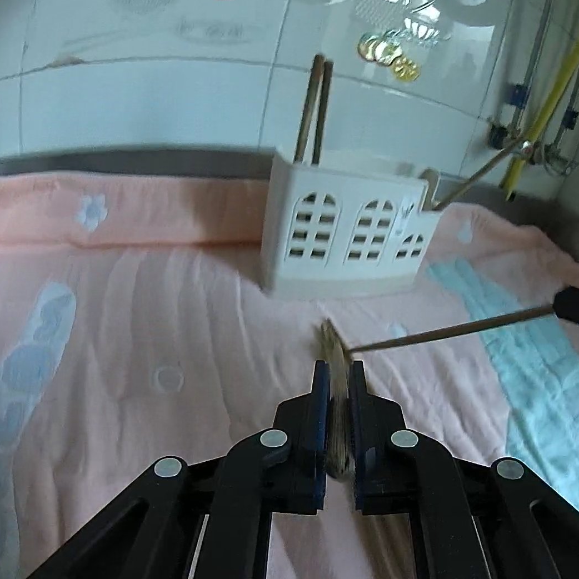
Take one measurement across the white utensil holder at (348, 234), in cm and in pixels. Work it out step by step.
Physical size ≈ 16.0 cm
Opposite edges: (350, 152), (350, 296)
Apparent size = 296 - 152 = 144 px
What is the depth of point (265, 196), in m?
0.396
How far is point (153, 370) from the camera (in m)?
0.237
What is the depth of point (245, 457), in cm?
6.8
